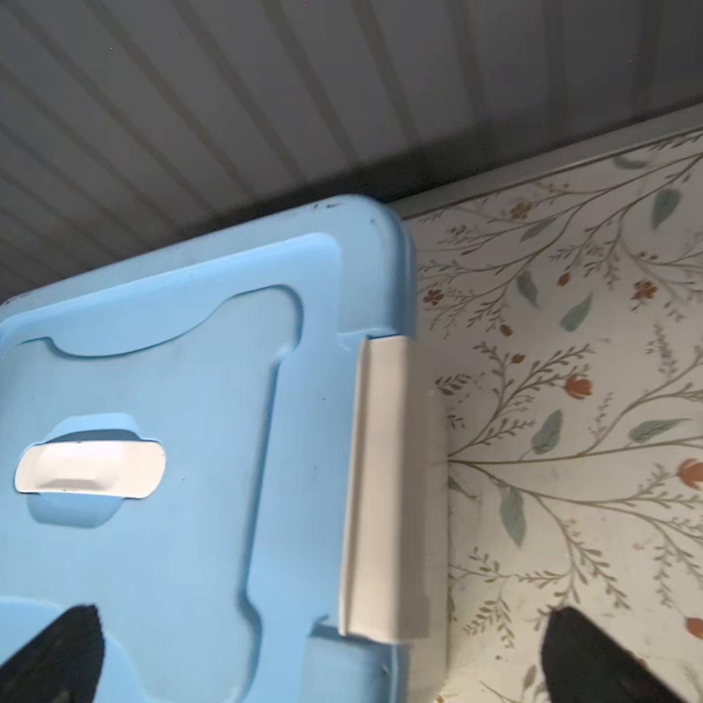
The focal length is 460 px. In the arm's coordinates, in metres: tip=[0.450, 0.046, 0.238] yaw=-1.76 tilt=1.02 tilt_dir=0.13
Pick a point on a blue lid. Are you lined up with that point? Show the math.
Blue lid: at (195, 347)
Spot straight below the gripper: (394, 629)
Error right in the image ≈ -0.090 m
Error up in the image ≈ 0.111 m
Image right, in the arm's axes = (cos(yaw), sin(yaw)) = (cos(-1.76), sin(-1.76)) = (-0.188, -0.982)
Image up, in the arm's axes = (-sin(yaw), cos(yaw)) = (0.982, -0.188)
Move = error right × image right + error up × image up = -0.090 × (-0.188, -0.982) + 0.111 × (0.982, -0.188) = (0.126, 0.068) m
Goal = tip + move = (0.450, 0.046) + (0.126, 0.068) = (0.576, 0.114) m
Distance to move = √(0.126² + 0.068²) = 0.143 m
Lined up (within 0.02 m)? 0.143 ≥ 0.02, so no
